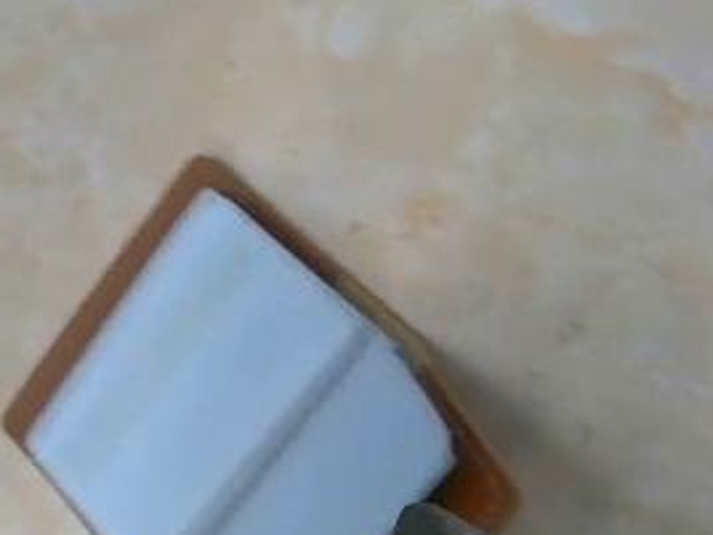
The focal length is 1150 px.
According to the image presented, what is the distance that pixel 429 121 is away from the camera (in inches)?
12.12

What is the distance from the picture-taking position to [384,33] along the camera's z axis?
1.041 ft

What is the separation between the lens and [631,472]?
273 mm

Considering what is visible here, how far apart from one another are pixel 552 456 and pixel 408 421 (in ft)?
0.129

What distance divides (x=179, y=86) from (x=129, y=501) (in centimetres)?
12.2

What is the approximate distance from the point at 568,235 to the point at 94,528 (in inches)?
5.86

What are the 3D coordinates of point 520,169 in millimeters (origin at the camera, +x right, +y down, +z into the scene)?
(38, -23, 296)

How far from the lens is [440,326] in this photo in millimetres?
297

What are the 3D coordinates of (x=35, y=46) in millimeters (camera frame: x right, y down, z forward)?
(-104, -72, 366)

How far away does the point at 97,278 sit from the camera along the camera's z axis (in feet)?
1.123

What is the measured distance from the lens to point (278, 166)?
12.73 inches

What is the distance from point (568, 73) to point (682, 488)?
0.101m

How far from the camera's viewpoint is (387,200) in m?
0.308

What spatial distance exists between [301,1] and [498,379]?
0.391 feet

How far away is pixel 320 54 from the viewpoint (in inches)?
12.73

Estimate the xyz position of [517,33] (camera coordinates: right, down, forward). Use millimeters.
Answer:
(38, -57, 303)

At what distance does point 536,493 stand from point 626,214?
68 millimetres

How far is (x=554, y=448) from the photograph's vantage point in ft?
0.921
